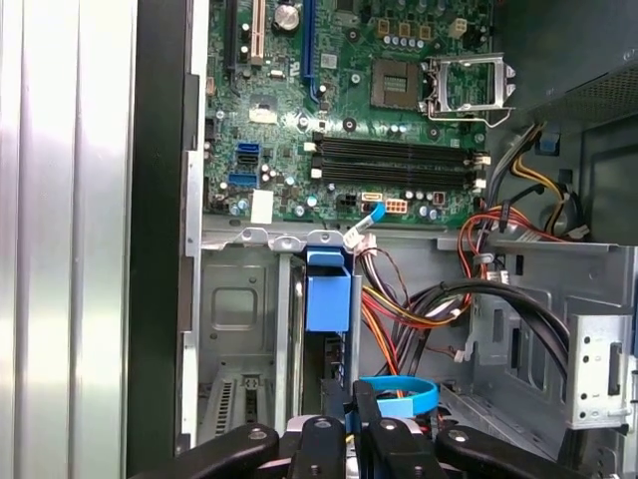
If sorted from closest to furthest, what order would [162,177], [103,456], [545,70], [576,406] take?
[162,177] → [576,406] → [545,70] → [103,456]

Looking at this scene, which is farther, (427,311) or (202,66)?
(427,311)

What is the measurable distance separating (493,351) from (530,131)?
0.630ft

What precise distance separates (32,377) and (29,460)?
67 millimetres

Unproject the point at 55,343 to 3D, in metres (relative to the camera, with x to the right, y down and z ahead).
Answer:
(-0.212, 0.079, 0.313)

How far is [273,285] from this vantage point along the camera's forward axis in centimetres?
33.3

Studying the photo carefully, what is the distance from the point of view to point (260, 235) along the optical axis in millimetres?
179

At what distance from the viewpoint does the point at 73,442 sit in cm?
31.8

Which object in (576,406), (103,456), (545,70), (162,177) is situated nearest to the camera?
(162,177)

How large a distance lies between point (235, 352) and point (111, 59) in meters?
0.26

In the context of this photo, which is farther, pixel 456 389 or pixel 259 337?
pixel 456 389

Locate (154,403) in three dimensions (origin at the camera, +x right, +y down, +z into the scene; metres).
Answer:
(-0.067, 0.064, 0.159)

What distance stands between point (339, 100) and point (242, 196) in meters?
0.11

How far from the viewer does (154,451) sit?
159mm

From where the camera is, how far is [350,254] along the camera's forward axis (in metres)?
0.19

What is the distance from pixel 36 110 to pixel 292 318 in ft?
0.90

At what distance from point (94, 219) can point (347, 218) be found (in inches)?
8.09

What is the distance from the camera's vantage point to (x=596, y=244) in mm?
225

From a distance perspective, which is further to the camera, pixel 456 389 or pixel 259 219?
pixel 456 389

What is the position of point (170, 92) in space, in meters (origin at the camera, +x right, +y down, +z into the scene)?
(-0.059, -0.061, 0.157)

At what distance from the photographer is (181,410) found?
16.7cm

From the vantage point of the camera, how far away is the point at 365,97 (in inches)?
12.98

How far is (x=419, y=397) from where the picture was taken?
0.17 m
